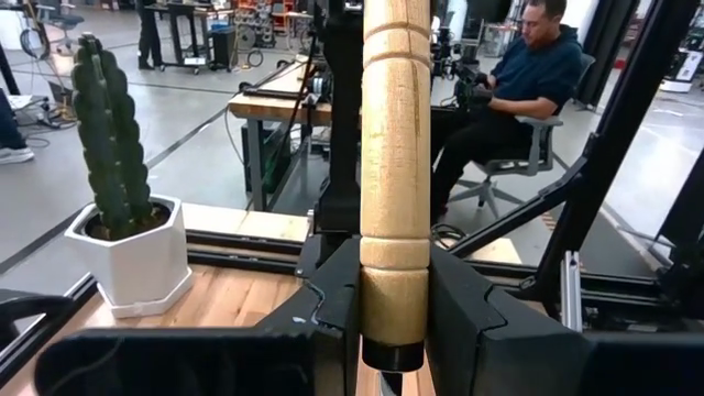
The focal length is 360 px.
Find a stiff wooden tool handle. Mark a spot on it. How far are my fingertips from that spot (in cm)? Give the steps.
Where the fingertips would meet: pixel (387, 263), depth ≈ 11.0 cm
Stiff wooden tool handle: pixel (394, 245), depth ≈ 8.9 cm
Ahead = object depth - fingertip depth = 8.9 - 11.0 = -2.1 cm
Right of the fingertips ≈ 0.0 cm
Down from the fingertips ≈ -0.8 cm
Distance = √(ahead² + right² + down²) = √((-2.1)² + 0.0² + (-0.8)²) = 2.2 cm
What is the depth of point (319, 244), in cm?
65.8
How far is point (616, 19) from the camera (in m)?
3.830
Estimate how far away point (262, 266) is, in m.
0.625
